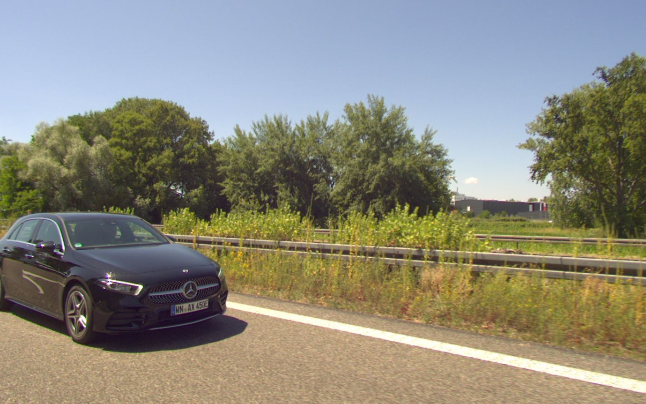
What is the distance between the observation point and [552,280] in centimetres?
785

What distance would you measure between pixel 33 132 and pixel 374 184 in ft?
220

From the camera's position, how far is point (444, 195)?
1592 inches

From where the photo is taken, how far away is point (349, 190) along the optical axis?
38.6 m

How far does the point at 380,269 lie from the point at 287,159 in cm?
3525

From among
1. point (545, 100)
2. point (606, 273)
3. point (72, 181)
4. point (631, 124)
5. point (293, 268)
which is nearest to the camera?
point (606, 273)

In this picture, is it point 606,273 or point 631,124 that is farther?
point 631,124

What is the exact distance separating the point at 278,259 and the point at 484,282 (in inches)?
158

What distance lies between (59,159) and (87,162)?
5.39 meters

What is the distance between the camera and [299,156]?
141ft

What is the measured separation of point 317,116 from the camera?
44.4 metres

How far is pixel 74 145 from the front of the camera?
74012 mm

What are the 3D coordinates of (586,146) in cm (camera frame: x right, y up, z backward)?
(3275, 668, -6083)

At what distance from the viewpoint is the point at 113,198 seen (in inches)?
3020

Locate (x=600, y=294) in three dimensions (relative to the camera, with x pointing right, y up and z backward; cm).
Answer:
(353, -114, -624)

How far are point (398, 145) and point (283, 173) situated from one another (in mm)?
13915

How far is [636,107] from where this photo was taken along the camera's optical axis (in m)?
57.1

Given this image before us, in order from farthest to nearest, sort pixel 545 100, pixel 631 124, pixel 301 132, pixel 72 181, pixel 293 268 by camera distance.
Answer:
pixel 72 181 > pixel 631 124 > pixel 545 100 > pixel 301 132 > pixel 293 268

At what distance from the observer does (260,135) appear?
147 feet

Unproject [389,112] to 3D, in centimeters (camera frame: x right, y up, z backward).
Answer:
(519, 681, -3702)

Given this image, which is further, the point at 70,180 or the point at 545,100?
the point at 70,180

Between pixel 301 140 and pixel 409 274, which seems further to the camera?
pixel 301 140

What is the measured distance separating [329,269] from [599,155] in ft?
248
